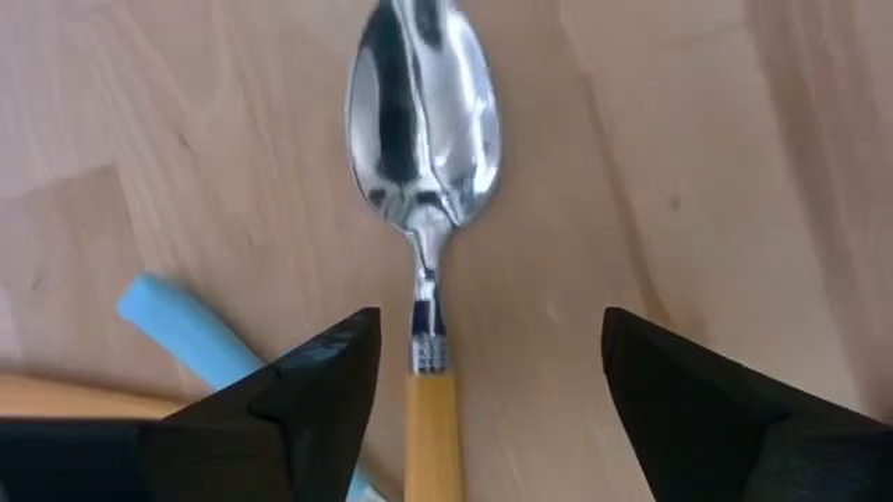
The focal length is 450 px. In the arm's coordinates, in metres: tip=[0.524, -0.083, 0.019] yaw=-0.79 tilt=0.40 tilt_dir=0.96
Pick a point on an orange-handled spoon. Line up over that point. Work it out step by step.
Orange-handled spoon: pixel (422, 209)
Going straight down, the gripper lands at: (491, 326)
Gap right in the image ≈ -0.017 m
Gap up in the image ≈ 0.031 m
Image right, in the arm's axes = (cos(yaw), sin(yaw)) = (cos(-0.79), sin(-0.79)) = (0.704, -0.710)
Image up, in the arm's axes = (-sin(yaw), cos(yaw)) = (0.710, 0.704)
Move = gap right × image right + gap up × image up = -0.017 × (0.704, -0.710) + 0.031 × (0.710, 0.704) = (0.010, 0.034) m
Goal = tip + move = (0.524, -0.083) + (0.010, 0.034) = (0.534, -0.049) m
Distance to move = √(0.010² + 0.034²) = 0.035 m
Already lined up (within 0.02 m)? 0.035 ≥ 0.02, so no
